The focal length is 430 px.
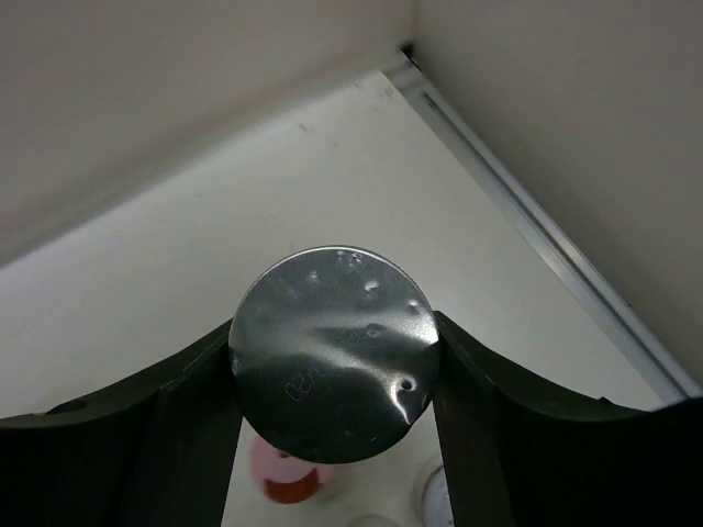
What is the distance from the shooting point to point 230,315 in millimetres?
394

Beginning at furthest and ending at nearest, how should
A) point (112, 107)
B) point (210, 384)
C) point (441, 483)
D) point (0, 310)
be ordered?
point (0, 310)
point (112, 107)
point (441, 483)
point (210, 384)

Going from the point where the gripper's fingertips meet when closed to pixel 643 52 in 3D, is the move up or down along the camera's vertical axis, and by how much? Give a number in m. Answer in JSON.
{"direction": "up", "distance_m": 0.156}

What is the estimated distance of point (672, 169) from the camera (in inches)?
11.56

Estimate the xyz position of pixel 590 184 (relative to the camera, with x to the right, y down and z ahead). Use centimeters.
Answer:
(20.5, -7.1, 37.0)

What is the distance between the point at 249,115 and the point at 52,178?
206 millimetres

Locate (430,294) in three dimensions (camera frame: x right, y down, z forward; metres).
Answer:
(0.068, 0.024, 0.387)

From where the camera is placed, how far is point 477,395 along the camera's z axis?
0.286 feet

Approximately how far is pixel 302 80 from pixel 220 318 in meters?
0.276

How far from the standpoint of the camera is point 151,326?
396mm

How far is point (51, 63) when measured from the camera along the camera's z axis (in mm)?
332

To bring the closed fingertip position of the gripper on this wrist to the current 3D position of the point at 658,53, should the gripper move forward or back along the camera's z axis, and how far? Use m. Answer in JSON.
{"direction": "forward", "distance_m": 0.112}

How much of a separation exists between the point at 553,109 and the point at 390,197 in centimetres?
16.2

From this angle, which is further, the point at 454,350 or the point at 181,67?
the point at 181,67

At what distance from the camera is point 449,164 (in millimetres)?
441

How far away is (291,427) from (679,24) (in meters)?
0.300

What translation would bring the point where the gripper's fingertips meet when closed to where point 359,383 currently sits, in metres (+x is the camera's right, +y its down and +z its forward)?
(0.007, 0.011, -0.037)

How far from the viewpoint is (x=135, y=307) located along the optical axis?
0.404 metres

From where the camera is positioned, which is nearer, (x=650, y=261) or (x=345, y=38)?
(x=650, y=261)

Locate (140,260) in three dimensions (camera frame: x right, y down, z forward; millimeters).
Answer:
(-210, -7, 423)

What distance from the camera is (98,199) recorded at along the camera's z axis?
45.8 centimetres

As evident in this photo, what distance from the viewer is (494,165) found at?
44.3 cm

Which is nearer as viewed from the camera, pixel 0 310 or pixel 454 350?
pixel 454 350

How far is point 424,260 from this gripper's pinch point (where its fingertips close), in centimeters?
26.2

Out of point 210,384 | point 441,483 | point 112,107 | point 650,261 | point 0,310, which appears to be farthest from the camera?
point 0,310

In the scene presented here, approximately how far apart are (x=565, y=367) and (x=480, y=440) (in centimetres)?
31.1

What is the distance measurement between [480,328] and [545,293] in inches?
2.65
